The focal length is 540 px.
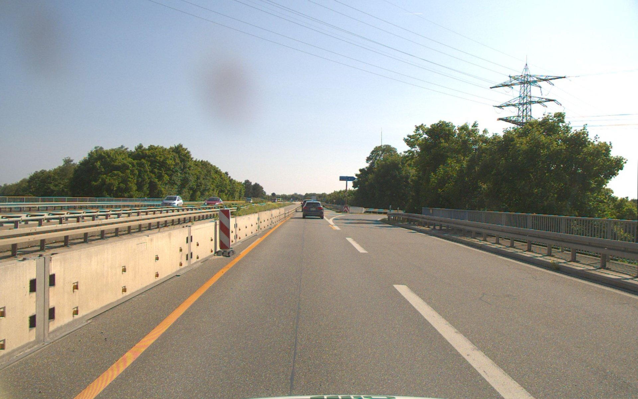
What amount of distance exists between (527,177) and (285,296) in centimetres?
1981

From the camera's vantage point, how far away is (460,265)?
12.8 m

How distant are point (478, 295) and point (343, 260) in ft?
17.2

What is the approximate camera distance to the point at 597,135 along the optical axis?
27.5 m

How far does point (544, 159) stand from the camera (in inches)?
970

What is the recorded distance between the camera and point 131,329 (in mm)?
6299

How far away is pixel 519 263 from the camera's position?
13333 millimetres

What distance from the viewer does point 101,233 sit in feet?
62.7

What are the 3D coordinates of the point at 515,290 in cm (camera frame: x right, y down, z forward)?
(328, 154, 919)

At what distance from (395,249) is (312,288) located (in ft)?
25.3

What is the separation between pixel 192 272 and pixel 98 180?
6818cm

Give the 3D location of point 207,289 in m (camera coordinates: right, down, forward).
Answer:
(-1.95, 1.49, 8.97)

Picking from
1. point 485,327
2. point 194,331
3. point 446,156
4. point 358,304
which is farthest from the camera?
point 446,156

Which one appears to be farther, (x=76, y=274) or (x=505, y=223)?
(x=505, y=223)

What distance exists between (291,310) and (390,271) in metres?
4.49

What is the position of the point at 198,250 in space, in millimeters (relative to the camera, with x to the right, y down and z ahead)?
(-2844, 1178, 12169)

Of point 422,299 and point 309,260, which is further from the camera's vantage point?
point 309,260

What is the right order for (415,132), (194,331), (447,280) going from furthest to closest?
(415,132), (447,280), (194,331)

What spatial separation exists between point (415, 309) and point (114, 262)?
4.21 m

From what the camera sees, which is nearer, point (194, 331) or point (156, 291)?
point (194, 331)

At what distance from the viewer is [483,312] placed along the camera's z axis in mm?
7445

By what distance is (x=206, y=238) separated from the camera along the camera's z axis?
12.9m

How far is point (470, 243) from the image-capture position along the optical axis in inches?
736
